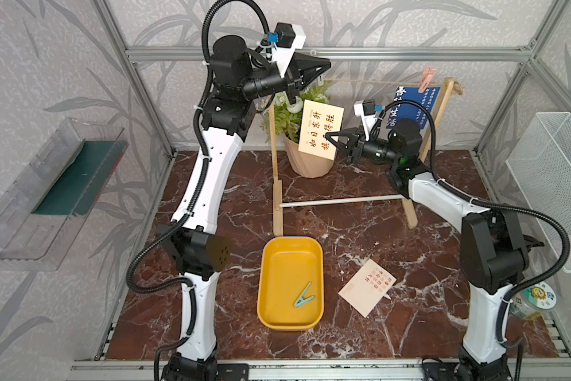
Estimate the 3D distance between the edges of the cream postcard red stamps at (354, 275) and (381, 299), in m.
0.093
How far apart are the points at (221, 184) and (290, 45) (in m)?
0.271
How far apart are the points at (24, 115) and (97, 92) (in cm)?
24.5
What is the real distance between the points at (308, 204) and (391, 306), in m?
0.396
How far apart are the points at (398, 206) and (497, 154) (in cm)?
44.4
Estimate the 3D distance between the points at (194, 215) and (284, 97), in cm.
49.6
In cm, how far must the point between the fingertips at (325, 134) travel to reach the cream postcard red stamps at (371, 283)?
42.6
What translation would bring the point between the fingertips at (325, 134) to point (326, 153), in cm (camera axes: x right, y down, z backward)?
0.2, 4.7, -1.8
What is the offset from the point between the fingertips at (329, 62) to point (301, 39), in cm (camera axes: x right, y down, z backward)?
-5.5, -0.6, 9.6
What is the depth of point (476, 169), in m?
1.178
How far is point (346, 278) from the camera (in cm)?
91.1
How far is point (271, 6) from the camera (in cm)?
87.7
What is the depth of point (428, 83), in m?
0.723
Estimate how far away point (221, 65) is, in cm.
53.8
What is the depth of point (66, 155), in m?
0.756
